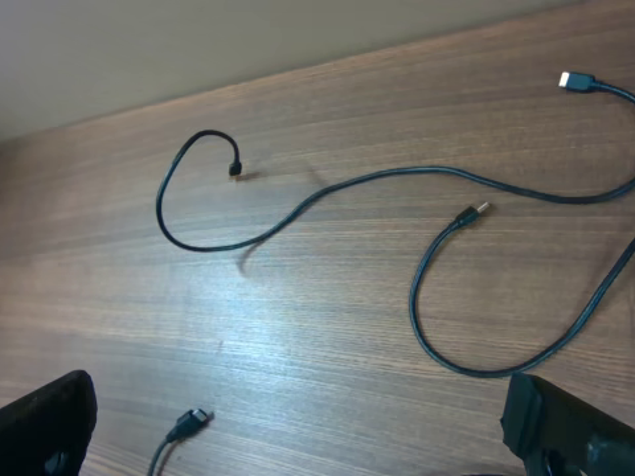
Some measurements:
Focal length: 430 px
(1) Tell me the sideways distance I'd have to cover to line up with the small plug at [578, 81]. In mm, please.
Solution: 252 millimeters to the right
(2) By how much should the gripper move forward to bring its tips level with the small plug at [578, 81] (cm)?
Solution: ~35 centimeters
